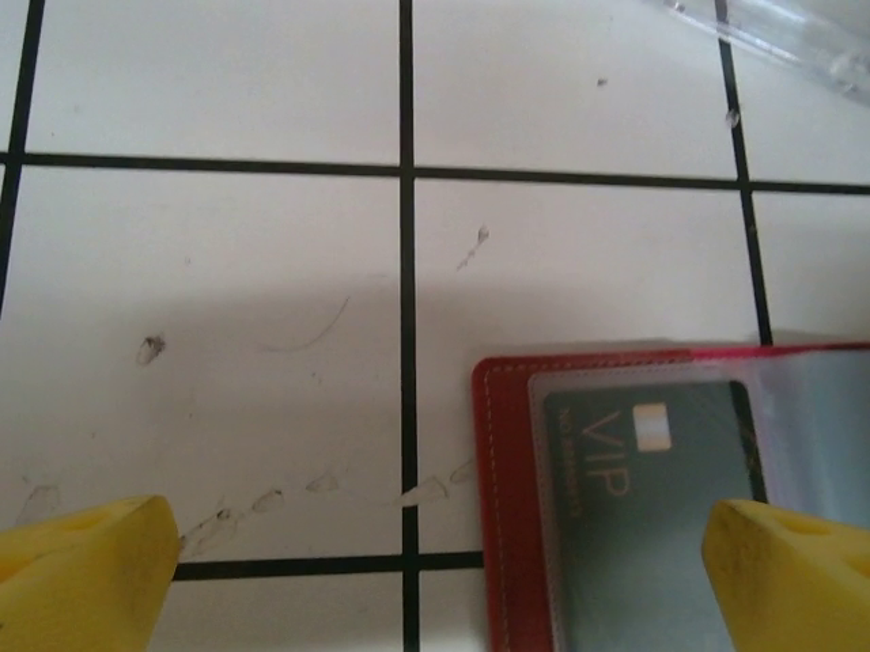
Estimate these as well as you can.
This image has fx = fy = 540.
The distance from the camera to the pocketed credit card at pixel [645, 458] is 5.1 inches.
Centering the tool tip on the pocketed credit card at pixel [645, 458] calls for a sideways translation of 2.0 inches right.
